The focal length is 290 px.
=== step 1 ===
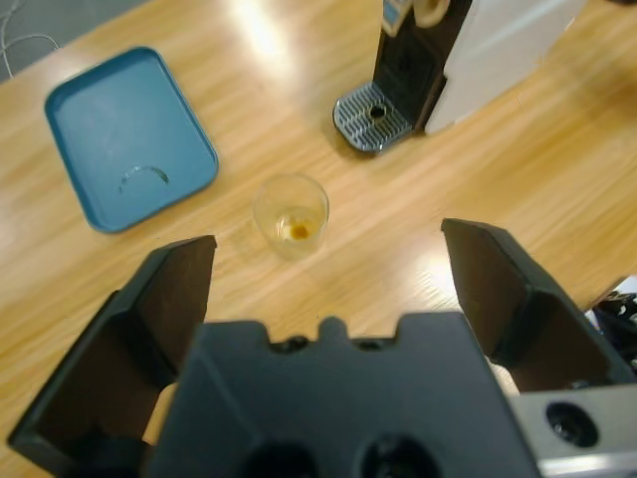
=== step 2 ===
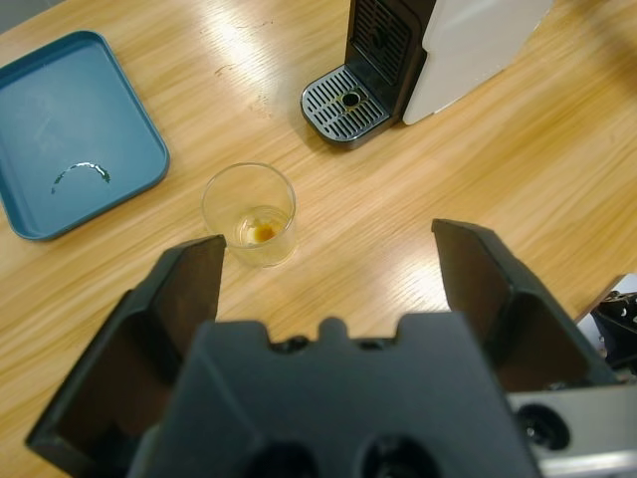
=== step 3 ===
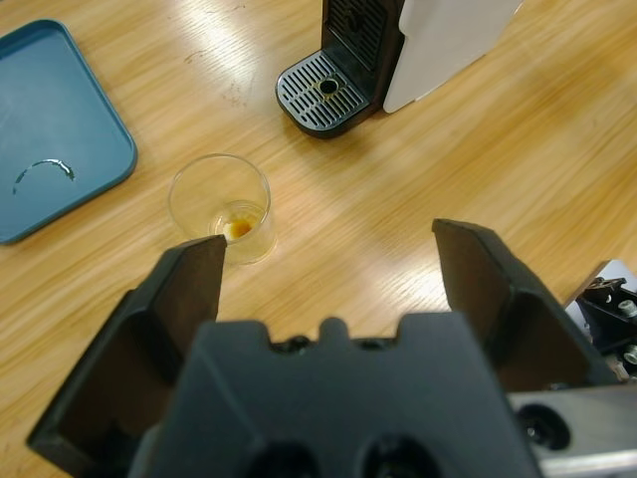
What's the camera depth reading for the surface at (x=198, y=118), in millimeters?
Around 315mm.

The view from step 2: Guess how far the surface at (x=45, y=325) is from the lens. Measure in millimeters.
Around 275mm.

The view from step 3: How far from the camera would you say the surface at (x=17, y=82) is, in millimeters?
Around 306mm.

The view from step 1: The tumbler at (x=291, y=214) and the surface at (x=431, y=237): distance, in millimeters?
Around 169mm.

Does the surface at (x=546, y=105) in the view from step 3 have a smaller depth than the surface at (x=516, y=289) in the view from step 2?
No.

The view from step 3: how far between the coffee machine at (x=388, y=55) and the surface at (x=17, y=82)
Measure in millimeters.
Around 397mm.

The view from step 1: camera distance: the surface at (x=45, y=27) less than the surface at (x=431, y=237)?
No.

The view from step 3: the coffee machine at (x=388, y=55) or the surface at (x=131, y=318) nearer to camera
The surface at (x=131, y=318).

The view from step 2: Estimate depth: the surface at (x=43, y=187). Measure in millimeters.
Around 305mm.

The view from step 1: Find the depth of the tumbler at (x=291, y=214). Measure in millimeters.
Around 350mm.

